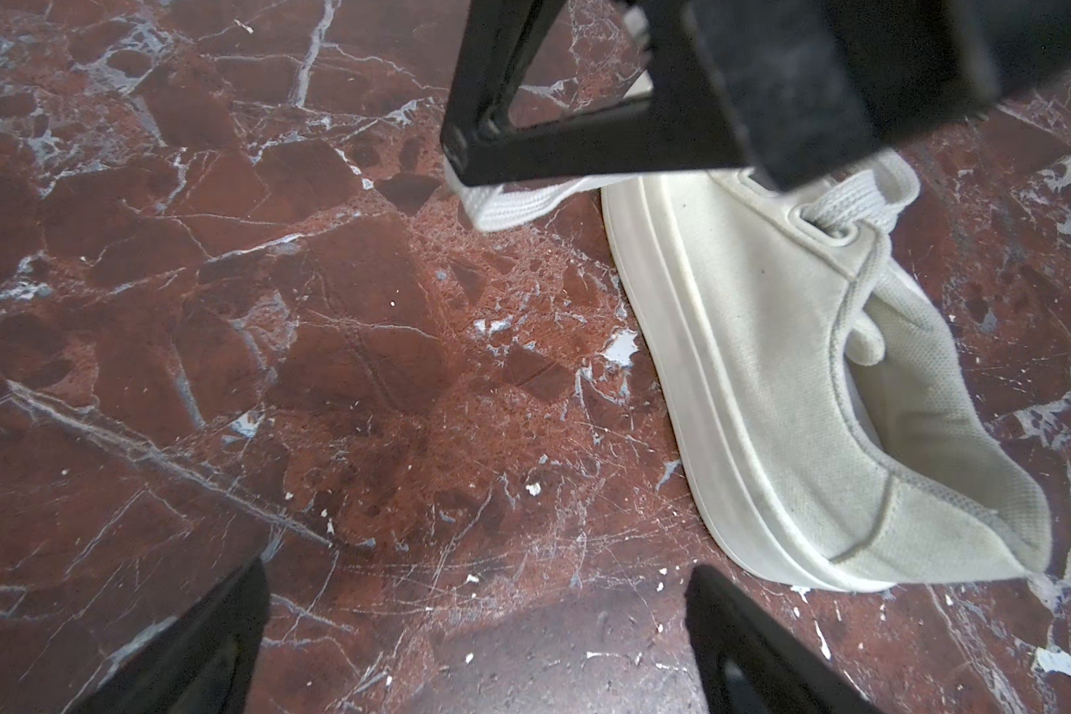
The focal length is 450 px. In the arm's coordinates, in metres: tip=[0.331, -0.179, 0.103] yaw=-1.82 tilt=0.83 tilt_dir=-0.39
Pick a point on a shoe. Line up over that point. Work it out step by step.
Shoe: at (856, 486)
Going straight down, the gripper lands at: (433, 557)
Gap right in the picture ≈ 0.135 m
Gap up in the picture ≈ 0.023 m
Picture right, in the arm's axes = (cos(yaw), sin(yaw)) = (cos(-1.82), sin(-1.82)) = (-0.247, -0.969)
Picture up, in the arm's axes = (-sin(yaw), cos(yaw)) = (0.969, -0.247)
Move = gap right · picture right + gap up · picture up = 0.135 · (-0.247, -0.969) + 0.023 · (0.969, -0.247) = (-0.011, -0.136) m
Target = tip + move = (0.331, -0.179) + (-0.011, -0.136) = (0.320, -0.315) m
Length of the move = √((-0.011)² + (-0.136)²) = 0.136 m
Already lined up (within 0.02 m)? 0.136 ≥ 0.02, so no
